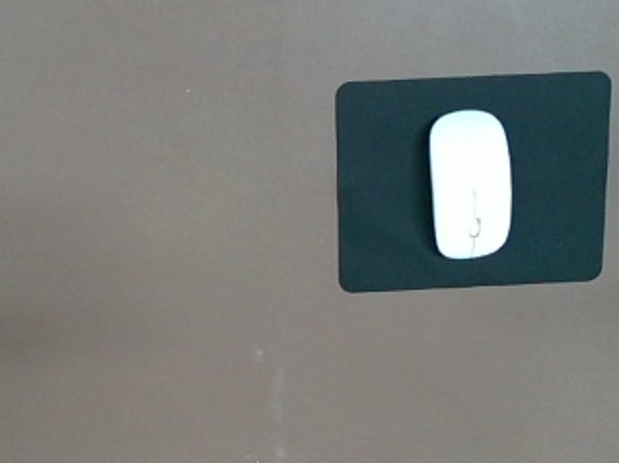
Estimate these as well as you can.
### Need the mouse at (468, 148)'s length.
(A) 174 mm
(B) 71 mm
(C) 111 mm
C

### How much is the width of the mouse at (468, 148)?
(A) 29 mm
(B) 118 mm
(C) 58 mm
C

